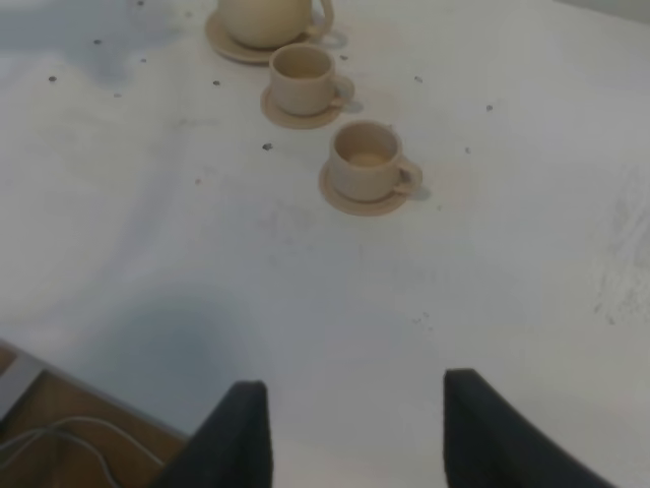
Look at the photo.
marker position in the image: marker not found
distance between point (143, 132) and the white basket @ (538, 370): no white basket in view
